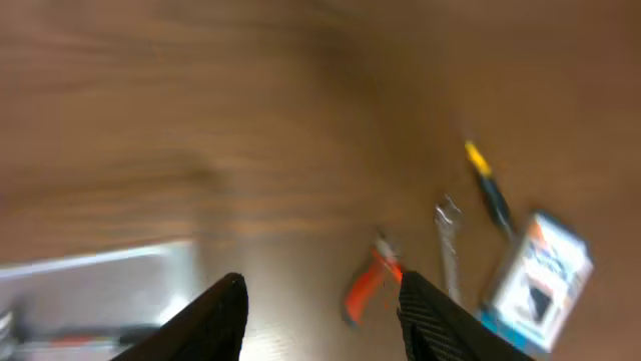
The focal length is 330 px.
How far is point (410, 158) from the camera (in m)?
0.37
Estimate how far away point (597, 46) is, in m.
0.41
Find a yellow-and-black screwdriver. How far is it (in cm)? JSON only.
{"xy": [493, 197], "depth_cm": 36.6}
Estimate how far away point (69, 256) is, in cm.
31.4
